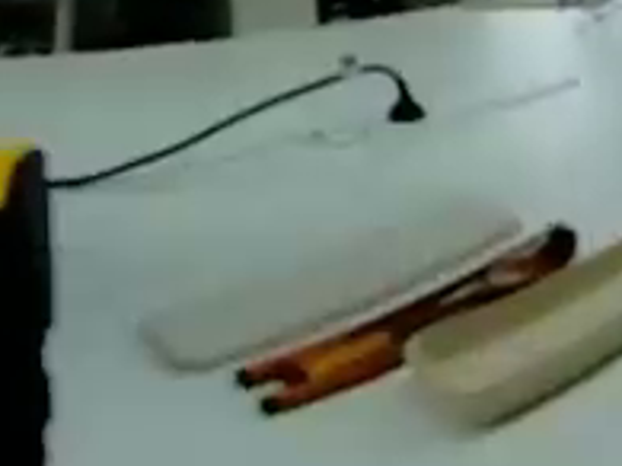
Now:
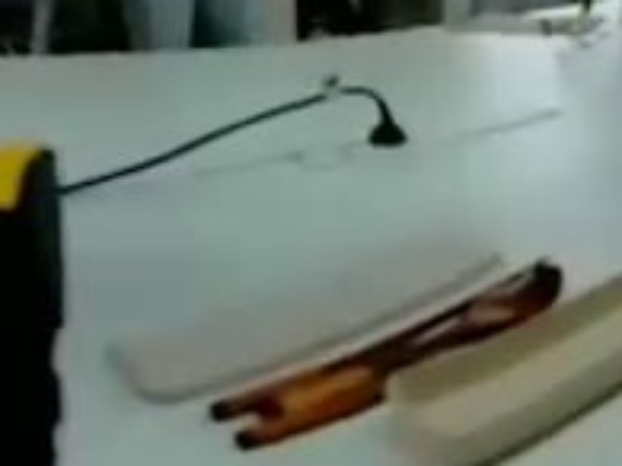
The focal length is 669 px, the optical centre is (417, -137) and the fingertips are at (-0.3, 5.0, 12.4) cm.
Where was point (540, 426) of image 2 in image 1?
[557, 381]
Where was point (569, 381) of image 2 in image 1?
[585, 338]
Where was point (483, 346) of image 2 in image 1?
[498, 306]
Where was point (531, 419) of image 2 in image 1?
[547, 375]
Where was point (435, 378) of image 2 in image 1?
[452, 339]
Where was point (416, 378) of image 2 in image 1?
[434, 340]
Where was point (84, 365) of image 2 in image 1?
[111, 343]
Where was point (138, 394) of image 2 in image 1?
[167, 364]
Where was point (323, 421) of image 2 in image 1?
[346, 384]
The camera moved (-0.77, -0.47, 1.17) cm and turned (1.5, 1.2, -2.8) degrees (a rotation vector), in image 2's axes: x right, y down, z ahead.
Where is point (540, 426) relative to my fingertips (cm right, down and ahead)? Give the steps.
Same point in image 1: (557, 381)
Lens distortion: too large to triangulate
Depth ≈ 19.7 cm
Right of the camera ≈ 5.0 cm
Down from the camera ≈ 23.0 cm
Offset = (right, down, depth) − fingertips = (5.0, 23.0, 19.7) − (-0.3, 5.0, 12.4) = (5.3, 18.0, 7.3) cm
Between the fingers? no
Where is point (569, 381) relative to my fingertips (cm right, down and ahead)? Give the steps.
Same point in image 1: (585, 338)
Lens distortion: too large to triangulate
Depth ≈ 21.2 cm
Right of the camera ≈ 6.4 cm
Down from the camera ≈ 21.7 cm
Offset = (right, down, depth) − fingertips = (6.4, 21.7, 21.2) − (-0.3, 5.0, 12.4) = (6.7, 16.7, 8.8) cm
Between the fingers? no
